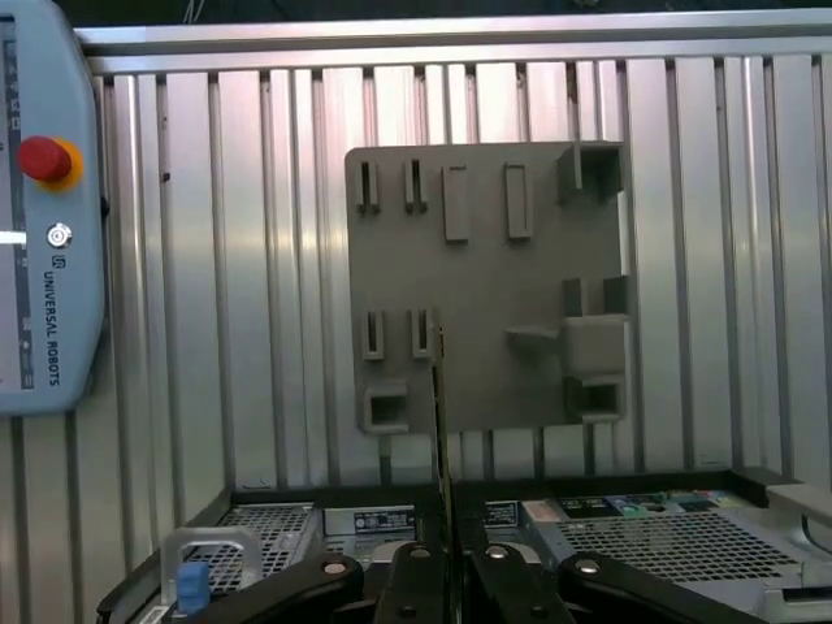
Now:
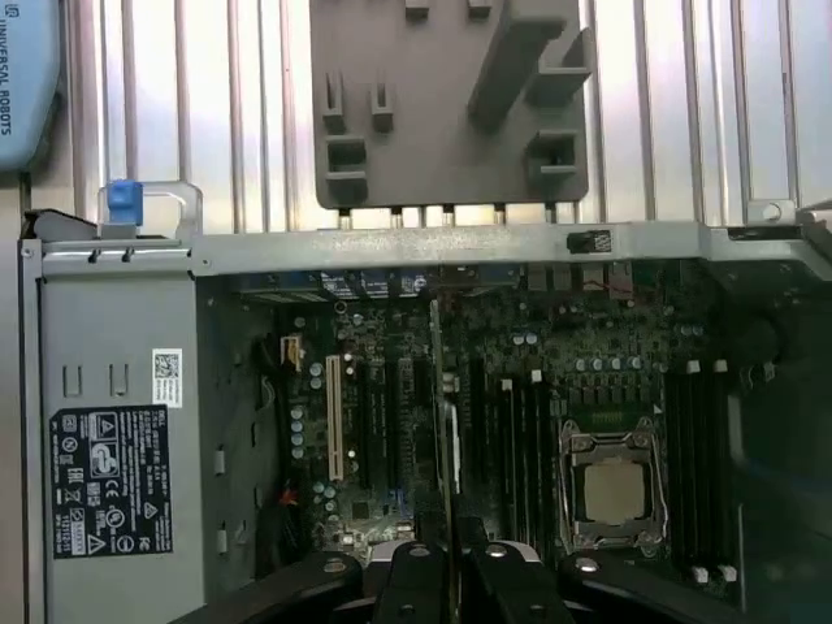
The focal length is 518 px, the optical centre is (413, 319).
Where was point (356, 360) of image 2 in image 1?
hidden
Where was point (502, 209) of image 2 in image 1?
[540, 437]
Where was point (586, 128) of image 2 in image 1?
[627, 350]
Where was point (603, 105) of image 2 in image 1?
[642, 333]
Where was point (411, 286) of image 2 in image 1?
hidden
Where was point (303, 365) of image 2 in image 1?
hidden
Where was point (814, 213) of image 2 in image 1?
out of view
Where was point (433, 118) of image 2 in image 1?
[474, 347]
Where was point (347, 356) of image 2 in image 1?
hidden
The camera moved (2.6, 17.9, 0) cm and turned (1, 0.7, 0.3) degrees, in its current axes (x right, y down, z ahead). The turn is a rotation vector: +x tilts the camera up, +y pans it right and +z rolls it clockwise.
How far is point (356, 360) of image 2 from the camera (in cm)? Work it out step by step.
Match in image 1: hidden, so can't triangulate
Depth ≈ 37.0 cm
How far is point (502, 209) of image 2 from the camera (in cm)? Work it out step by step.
Match in image 1: (540, 437)
Lens distortion: small
Corrected for the turn = (540, 437) rotated by (-1, -0.7, -0.3) degrees = (534, 446)
Shift in y = 446 - 209 = 237 px
Pixels from centre = 446 - 319 = 127 px
Depth = (focal length × move down - pixels from centre × move ahead) / shift = (518 × 17.9 - 127 × 0) / 237 = (9272.2 - 0) / 237 = 9272.2 / 237 = 39.1 cm
